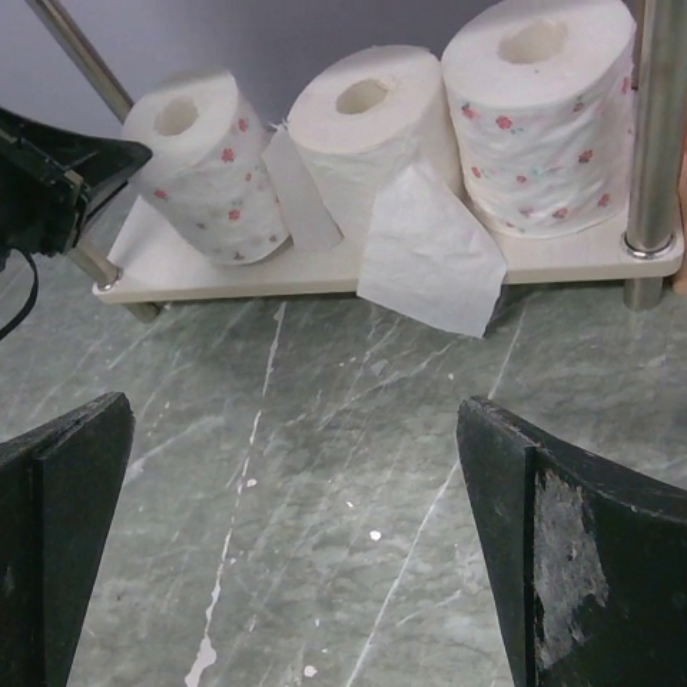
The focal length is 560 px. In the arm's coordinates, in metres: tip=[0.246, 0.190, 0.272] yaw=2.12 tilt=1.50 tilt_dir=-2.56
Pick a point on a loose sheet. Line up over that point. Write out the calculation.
Loose sheet: pixel (427, 252)
Spot straight below the gripper: (481, 589)
Gap right in the image ≈ 0.013 m (measured parallel to the ground, though from here the point appears left of the landing spot)
Gap up in the image ≈ 0.197 m
Image right, in the arm's axes = (cos(yaw), sin(yaw)) = (cos(2.12), sin(2.12)) = (-0.522, 0.853)
Image up, in the arm's axes = (-sin(yaw), cos(yaw)) = (-0.853, -0.522)
Move = gap right · image right + gap up · image up = 0.013 · (-0.522, 0.853) + 0.197 · (-0.853, -0.522) = (-0.175, -0.092) m
Target = tip + move = (0.246, 0.190) + (-0.175, -0.092) = (0.071, 0.098) m
Distance to move = √((-0.175)² + (-0.092)²) = 0.198 m
Lined up before moving (within 0.02 m)? 0.198 ≥ 0.02, so no
